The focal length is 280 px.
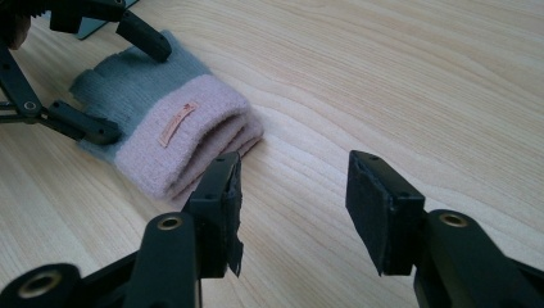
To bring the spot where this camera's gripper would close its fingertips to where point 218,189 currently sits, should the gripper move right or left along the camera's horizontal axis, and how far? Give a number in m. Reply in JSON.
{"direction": "left", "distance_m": 0.023}

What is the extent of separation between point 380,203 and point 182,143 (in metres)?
0.112

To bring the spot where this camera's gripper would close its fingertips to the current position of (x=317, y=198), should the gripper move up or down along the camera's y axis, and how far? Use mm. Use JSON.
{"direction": "down", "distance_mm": 21}

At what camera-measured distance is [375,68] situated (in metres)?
0.217

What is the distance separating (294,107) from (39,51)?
271 millimetres

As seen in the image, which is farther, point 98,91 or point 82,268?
point 98,91

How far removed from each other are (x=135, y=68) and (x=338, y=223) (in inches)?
7.67

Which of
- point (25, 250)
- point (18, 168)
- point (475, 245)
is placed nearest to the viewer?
point (475, 245)

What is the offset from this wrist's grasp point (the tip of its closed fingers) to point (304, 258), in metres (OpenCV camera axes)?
(0.010, 0.052, 0.042)

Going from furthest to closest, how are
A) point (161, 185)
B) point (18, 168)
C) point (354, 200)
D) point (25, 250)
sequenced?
point (18, 168), point (25, 250), point (161, 185), point (354, 200)

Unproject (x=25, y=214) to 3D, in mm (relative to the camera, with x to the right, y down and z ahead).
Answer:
(-168, 42, 188)

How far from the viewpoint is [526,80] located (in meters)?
0.195

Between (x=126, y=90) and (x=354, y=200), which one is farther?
(x=126, y=90)

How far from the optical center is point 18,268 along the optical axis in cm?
17.0

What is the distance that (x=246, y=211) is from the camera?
0.172m

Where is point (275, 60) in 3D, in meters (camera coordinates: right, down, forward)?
(0.003, -0.078, 0.234)

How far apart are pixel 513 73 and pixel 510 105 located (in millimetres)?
31

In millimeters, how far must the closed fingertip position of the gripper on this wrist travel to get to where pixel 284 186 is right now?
67

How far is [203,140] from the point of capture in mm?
163

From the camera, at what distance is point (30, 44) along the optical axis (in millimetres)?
288

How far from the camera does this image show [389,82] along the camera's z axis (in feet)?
0.682

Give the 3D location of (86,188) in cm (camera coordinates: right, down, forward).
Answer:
(-12.9, 2.4, 19.3)

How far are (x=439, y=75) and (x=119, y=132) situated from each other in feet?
0.766

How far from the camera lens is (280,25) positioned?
256 millimetres

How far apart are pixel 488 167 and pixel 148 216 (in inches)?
8.37

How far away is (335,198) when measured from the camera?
0.557ft

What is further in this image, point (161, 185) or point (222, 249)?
point (161, 185)
